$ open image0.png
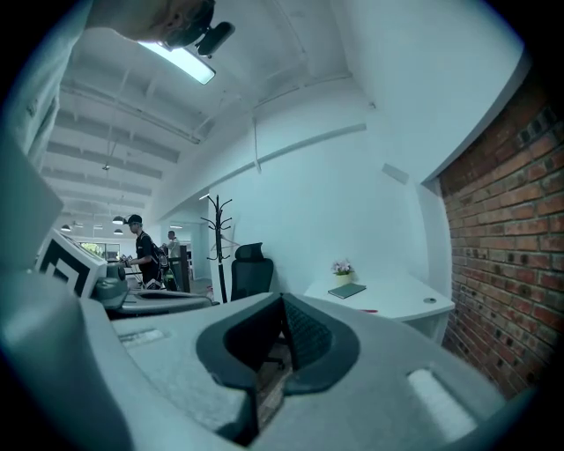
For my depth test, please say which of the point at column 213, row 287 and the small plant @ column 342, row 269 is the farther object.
the point at column 213, row 287

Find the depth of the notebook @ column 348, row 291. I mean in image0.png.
0.79 meters

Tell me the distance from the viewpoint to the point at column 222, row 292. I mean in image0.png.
1.39 meters

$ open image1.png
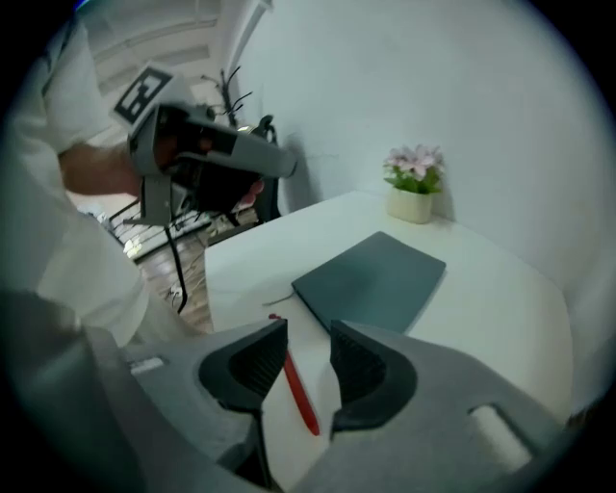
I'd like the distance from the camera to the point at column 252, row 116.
1.17 meters

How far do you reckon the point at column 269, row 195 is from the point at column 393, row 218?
0.64 meters

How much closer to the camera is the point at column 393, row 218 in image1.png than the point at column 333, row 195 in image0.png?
0.83 meters

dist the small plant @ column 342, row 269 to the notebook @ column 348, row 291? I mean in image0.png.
0.19 meters

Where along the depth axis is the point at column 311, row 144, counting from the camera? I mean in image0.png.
1.38 meters

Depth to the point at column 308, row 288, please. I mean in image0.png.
1.00 meters

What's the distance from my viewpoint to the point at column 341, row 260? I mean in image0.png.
1.05 meters

